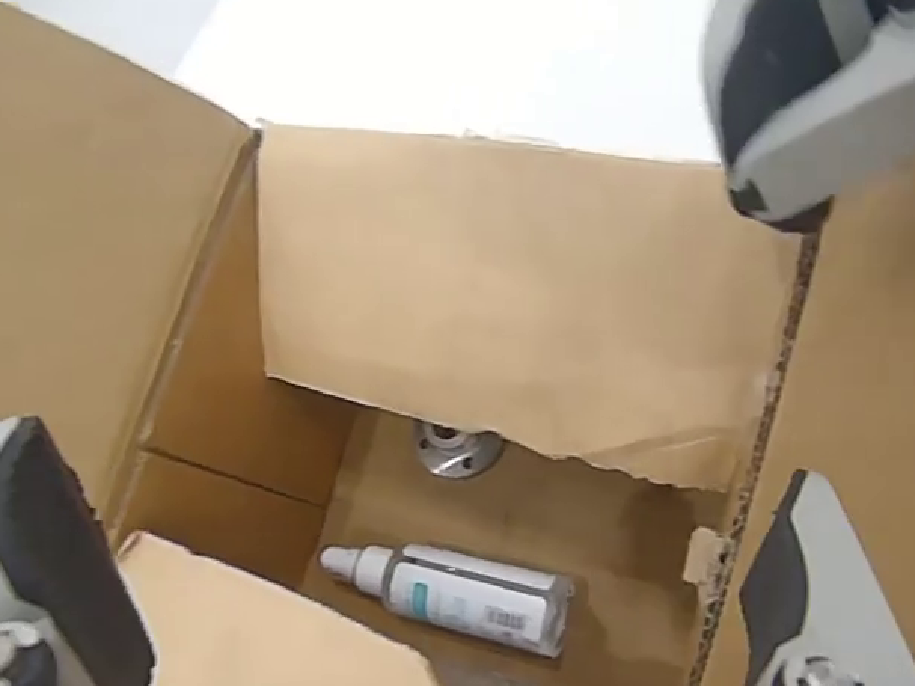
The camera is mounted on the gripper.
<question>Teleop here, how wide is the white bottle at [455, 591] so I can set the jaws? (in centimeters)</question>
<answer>4.0</answer>
